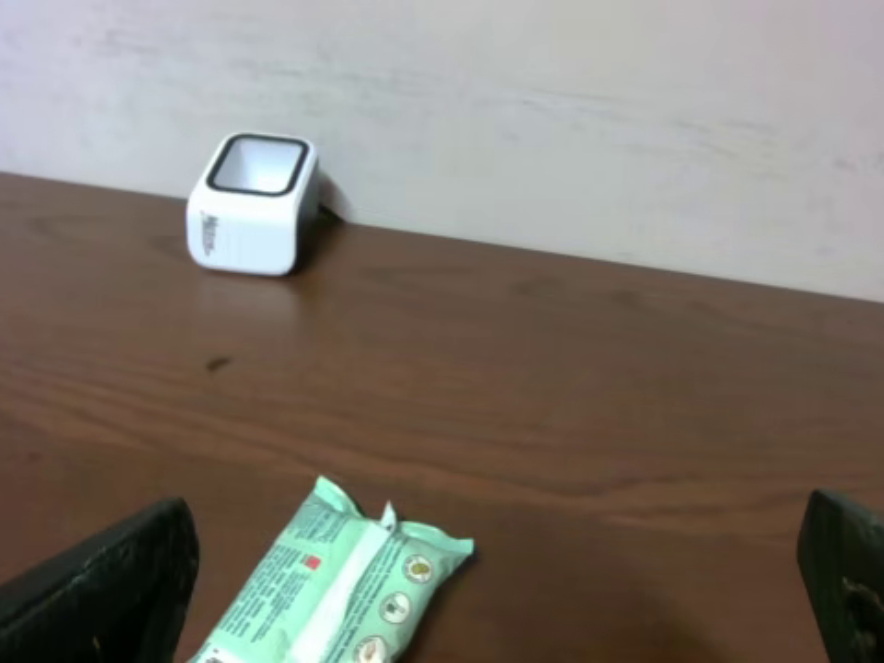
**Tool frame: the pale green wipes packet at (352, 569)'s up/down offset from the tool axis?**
0.115 meters down.

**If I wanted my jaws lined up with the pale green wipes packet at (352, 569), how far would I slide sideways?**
It comes to 0.055 meters left.

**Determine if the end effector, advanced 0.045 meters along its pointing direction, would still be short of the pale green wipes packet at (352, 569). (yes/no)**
Yes

